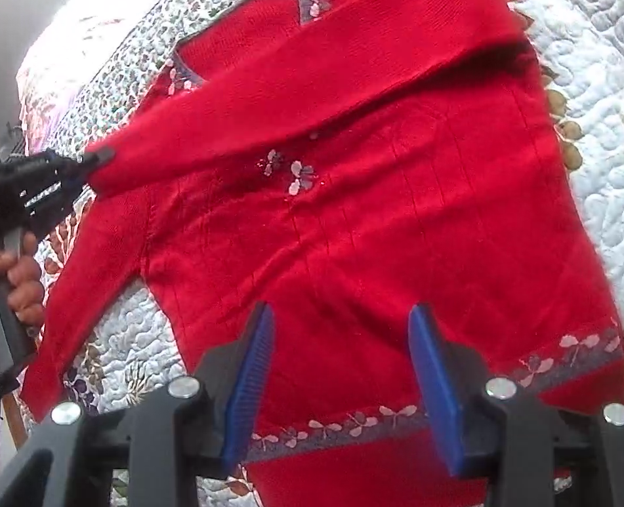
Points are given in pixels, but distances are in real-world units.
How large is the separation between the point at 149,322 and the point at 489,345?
369 millimetres

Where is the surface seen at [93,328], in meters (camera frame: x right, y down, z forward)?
(-0.303, 0.109, 0.495)

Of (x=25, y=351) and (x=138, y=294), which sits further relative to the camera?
(x=138, y=294)

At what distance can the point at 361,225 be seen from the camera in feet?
1.076

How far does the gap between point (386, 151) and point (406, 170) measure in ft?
0.078

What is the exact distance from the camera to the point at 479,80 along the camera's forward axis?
0.935 ft

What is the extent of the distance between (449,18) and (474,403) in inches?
13.19

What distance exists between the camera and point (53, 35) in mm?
1074

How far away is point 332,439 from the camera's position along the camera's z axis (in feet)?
1.136

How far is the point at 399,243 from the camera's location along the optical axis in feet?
1.019

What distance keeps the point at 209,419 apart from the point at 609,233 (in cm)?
29.1

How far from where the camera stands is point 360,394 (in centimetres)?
32.7

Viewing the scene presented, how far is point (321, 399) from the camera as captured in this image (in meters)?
0.346

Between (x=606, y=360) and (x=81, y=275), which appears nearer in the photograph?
(x=606, y=360)

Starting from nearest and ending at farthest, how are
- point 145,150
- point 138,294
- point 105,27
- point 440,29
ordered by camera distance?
point 440,29
point 145,150
point 138,294
point 105,27

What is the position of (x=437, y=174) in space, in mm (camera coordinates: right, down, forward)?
(98, -61, 300)

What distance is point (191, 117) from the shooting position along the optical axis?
1.154ft

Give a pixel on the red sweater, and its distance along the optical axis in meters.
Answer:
(365,205), 0.327 meters
